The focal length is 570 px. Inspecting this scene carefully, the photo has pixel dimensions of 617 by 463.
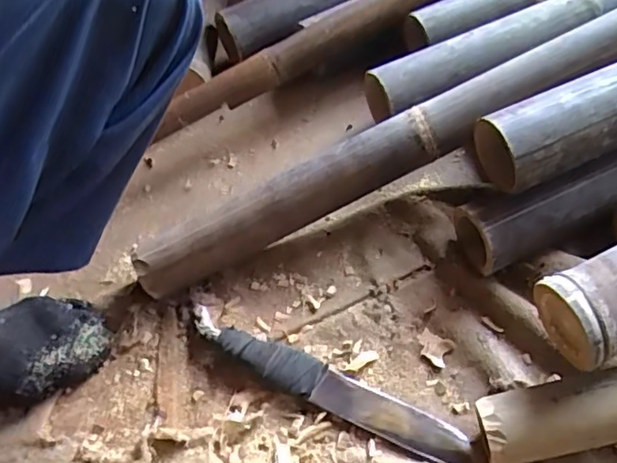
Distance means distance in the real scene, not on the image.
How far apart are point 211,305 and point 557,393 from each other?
328mm

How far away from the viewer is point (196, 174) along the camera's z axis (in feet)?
2.30

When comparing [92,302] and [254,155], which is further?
[254,155]

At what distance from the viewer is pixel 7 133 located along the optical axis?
0.38 metres

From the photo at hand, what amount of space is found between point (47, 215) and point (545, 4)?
1.984 feet

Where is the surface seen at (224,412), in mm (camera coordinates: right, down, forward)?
(-71, 159, 532)

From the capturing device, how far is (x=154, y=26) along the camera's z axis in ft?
1.28

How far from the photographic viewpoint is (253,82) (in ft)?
2.21

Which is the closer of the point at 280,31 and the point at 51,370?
the point at 51,370

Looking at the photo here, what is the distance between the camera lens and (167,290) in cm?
58.2

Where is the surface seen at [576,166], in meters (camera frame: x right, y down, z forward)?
(0.255, -0.062, 0.512)

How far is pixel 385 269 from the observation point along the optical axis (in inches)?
22.82

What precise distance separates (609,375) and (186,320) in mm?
388

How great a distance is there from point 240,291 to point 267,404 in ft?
0.39

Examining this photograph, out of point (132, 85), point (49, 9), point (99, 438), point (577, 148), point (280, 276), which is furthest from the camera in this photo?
point (280, 276)

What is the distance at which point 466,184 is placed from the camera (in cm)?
61.4

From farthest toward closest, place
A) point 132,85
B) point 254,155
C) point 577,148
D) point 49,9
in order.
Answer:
point 254,155
point 577,148
point 132,85
point 49,9

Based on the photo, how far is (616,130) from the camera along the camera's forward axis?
0.49 metres

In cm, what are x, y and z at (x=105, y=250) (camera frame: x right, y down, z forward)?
(-21.4, 1.9, 66.1)

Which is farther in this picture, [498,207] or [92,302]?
[92,302]

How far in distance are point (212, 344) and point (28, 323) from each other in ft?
0.57

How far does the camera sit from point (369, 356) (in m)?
0.53

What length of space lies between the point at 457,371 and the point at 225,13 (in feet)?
1.69
